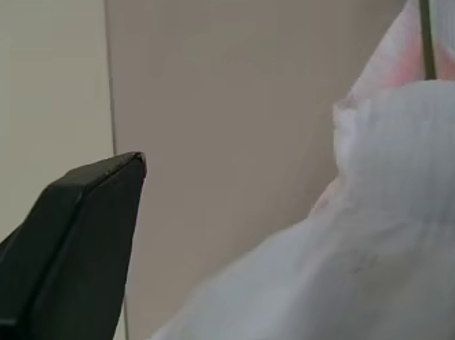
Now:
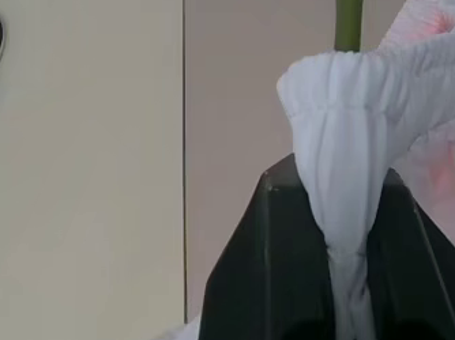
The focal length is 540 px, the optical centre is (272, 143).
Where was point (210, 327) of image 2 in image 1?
on the gripper
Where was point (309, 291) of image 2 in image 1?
on the gripper
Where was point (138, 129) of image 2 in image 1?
hidden
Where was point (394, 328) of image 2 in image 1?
on the gripper
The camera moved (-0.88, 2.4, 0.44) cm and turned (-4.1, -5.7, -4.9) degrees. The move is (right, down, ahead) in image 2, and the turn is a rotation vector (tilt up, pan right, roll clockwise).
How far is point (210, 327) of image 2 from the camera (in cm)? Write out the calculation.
Match in image 1: it moves with the camera, so can't triangulate
Estimated depth ≈ 6.0 cm
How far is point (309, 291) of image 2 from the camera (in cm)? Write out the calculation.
Match in image 1: it moves with the camera, so can't triangulate
Estimated depth ≈ 6.1 cm
